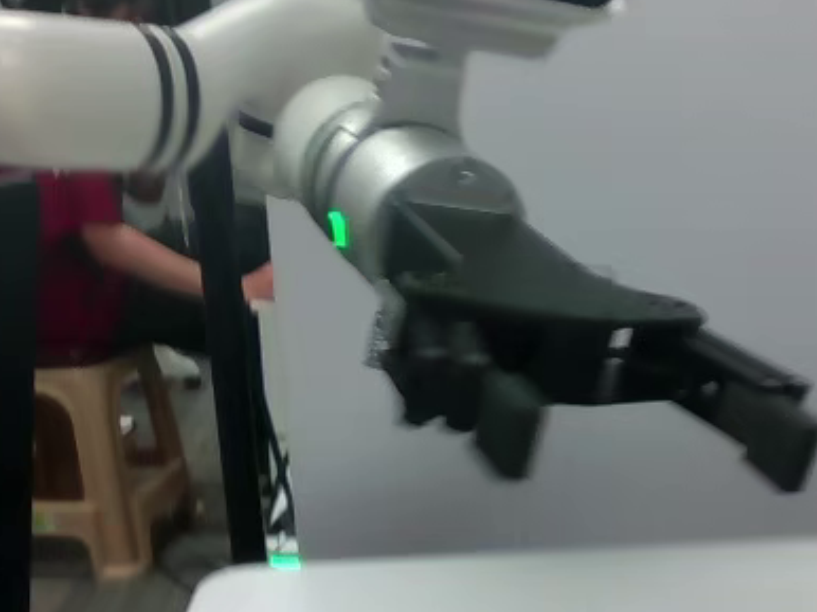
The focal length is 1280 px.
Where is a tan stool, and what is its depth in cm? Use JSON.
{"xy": [100, 492], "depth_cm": 239.8}
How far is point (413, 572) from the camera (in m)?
0.747
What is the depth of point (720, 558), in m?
0.739
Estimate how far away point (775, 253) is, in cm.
82.7
